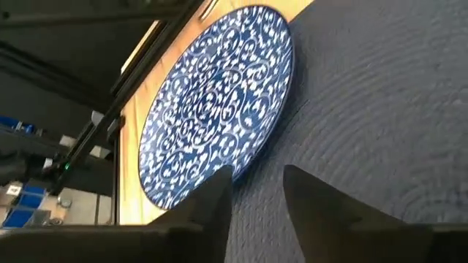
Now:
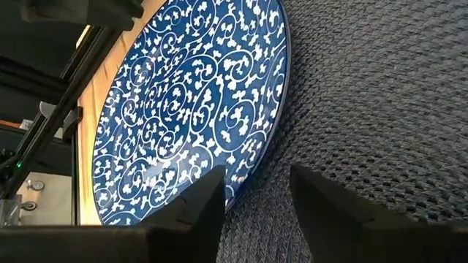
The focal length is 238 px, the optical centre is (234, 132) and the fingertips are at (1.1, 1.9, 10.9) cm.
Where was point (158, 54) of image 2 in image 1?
[194, 71]
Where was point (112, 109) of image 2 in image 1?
[155, 115]
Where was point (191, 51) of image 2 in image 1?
[221, 67]
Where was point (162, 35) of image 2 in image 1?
[198, 57]
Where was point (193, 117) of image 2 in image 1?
[223, 112]
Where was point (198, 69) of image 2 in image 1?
[227, 79]
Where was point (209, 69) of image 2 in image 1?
[235, 78]
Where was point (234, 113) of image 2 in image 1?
[255, 105]
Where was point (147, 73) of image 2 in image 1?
[184, 86]
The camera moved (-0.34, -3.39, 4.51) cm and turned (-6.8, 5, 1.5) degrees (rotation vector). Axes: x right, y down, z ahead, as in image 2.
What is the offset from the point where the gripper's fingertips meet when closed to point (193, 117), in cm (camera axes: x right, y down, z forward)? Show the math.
Match in image 1: (223, 112)
Lens distortion: small
With the camera's turn undone = (223, 112) rotated by (6.8, -5, -1.5) degrees = (201, 83)
Disparity in y = 83 - 117 = -34 px
Pixels from centre = 83 - 132 = -49 px
Depth = (focal length * move down - pixels from centre * move ahead) / disparity = (238 * (-3.39) - (-49) * 4.51) / (-34) = (-806.82 - (-220.99)) / (-34) = -585.83 / (-34) = 17.2 cm
Right of the camera = (x - centre x) * depth / focal length = (193 - 234) * 17.2 / 238 = -3.0 cm
Down from the camera = (y - centre y) * depth / focal length = (117 - 132) * 17.2 / 238 = -1.1 cm
Offset = (right, down, depth) - fingertips = (-3.0, -1.1, 17.2) - (1.1, 1.9, 10.9) = (-4.1, -3.0, 6.3) cm
Between the fingers? no
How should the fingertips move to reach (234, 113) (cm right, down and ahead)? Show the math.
Match in image 1: (255, 105)
Lens distortion: small
With the camera's turn undone = (255, 105) rotated by (6.8, -5, -1.5) degrees = (233, 76)
Disparity in y = 76 - 113 = -37 px
Pixels from centre = 76 - 132 = -56 px
Depth = (focal length * move down - pixels from centre * move ahead) / disparity = (238 * (-3.39) - (-56) * 4.51) / (-37) = (-806.82 - (-252.56)) / (-37) = -554.26 / (-37) = 15.0 cm
Right of the camera = (x - centre x) * depth / focal length = (234 - 234) * 15.0 / 238 = 0.0 cm
Down from the camera = (y - centre y) * depth / focal length = (113 - 132) * 15.0 / 238 = -1.2 cm
Offset = (right, down, depth) - fingertips = (0.0, -1.2, 15.0) - (1.1, 1.9, 10.9) = (-1.1, -3.1, 4.1) cm
Between the fingers? no
